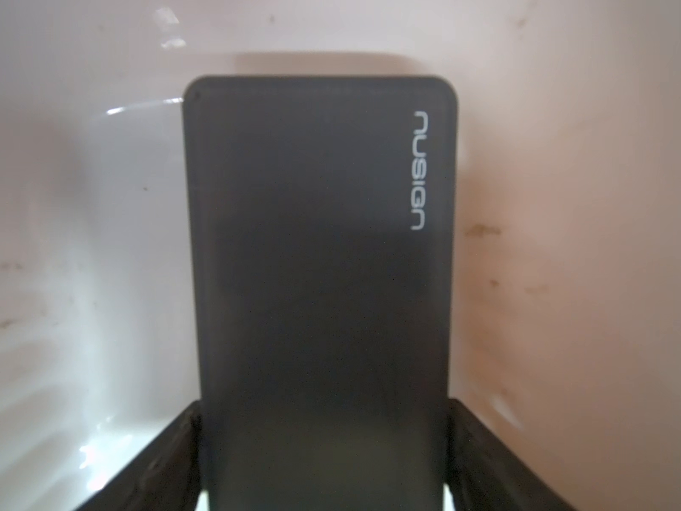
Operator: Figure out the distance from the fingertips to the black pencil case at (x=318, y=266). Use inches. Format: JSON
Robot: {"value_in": 2.0}
